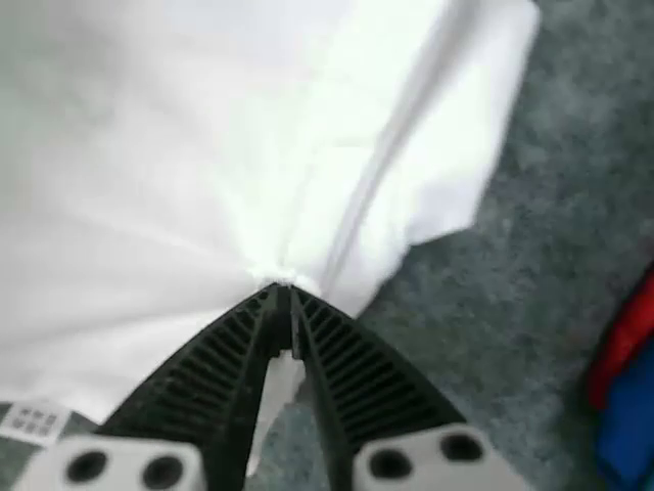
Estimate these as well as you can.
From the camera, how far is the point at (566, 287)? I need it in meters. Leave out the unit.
0.136

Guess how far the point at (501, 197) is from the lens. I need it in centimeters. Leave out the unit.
12.8

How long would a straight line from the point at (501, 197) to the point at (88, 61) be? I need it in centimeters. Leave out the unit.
11.3

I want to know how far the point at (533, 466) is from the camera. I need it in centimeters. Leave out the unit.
15.3

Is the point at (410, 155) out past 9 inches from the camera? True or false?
False.

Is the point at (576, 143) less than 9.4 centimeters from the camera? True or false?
False.

